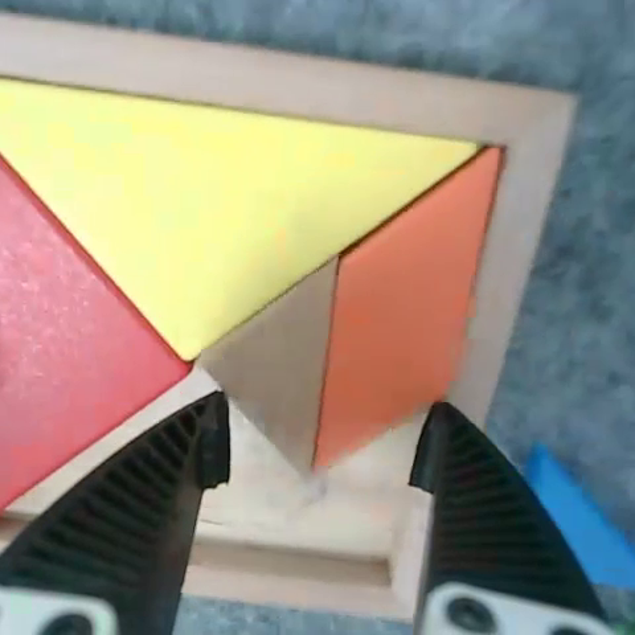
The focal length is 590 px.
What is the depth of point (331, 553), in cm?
14.5
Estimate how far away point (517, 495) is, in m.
0.094
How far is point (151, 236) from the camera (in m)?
0.113
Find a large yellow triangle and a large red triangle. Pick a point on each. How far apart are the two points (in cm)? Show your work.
Large yellow triangle: pixel (212, 200), depth ≈ 11.0 cm
Large red triangle: pixel (41, 331), depth ≈ 12.0 cm
Difference across the image ≈ 4.3 cm
Depth difference = 12.0 - 11.0 = 1.0 cm
Total distance = sqrt(difference across the image^2 + depth difference^2) = sqrt(4.3^2 + 1.0^2) = 4.4 cm
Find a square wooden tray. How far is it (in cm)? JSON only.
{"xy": [238, 76], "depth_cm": 10.3}
